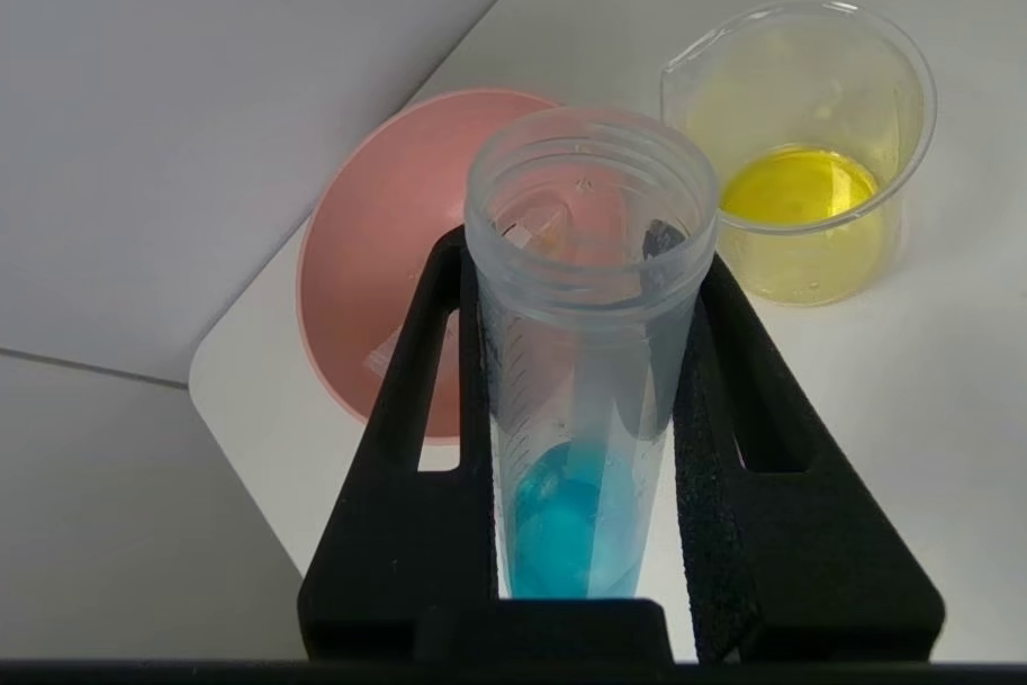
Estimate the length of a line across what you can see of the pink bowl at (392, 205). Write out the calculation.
Physical size ≈ 13.4 cm
Edges: (311, 361), (476, 89)
Apparent size = √((476 - 311)² + (361 - 89)²) = 318 px
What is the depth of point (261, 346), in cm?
41.3
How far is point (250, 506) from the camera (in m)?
0.586
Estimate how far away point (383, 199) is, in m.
0.344
